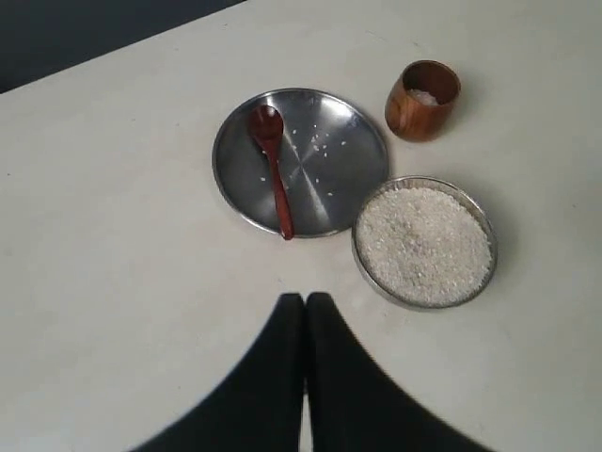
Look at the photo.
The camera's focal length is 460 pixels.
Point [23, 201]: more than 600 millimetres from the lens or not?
nope
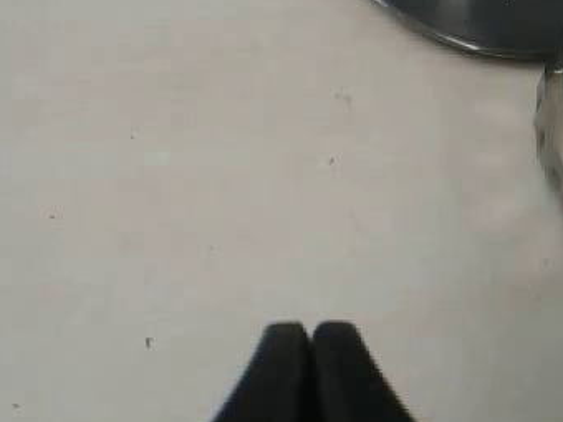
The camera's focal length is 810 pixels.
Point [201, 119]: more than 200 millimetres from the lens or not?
yep
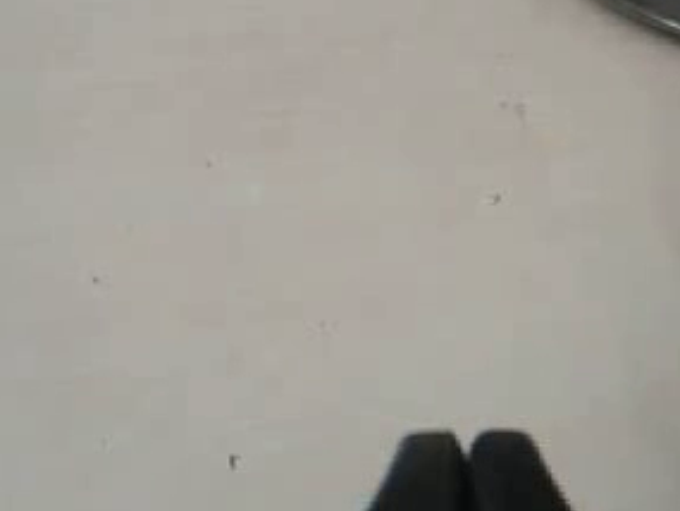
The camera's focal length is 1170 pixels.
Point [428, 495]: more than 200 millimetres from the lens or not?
nope
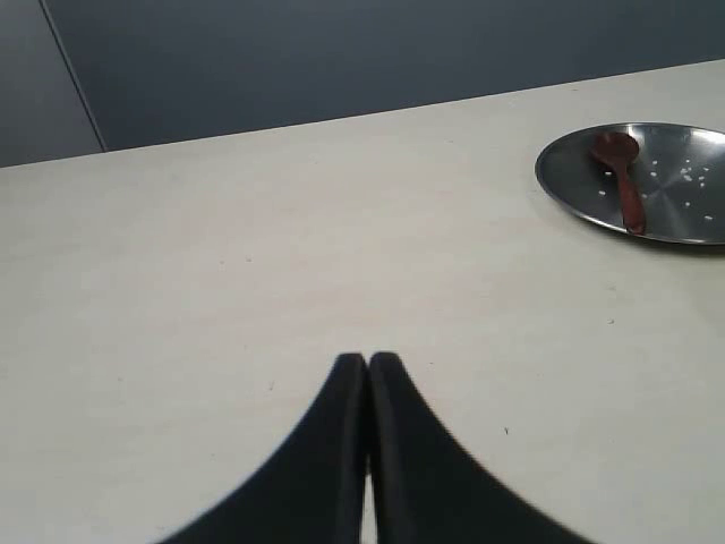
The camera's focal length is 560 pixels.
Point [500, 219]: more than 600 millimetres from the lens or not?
nope
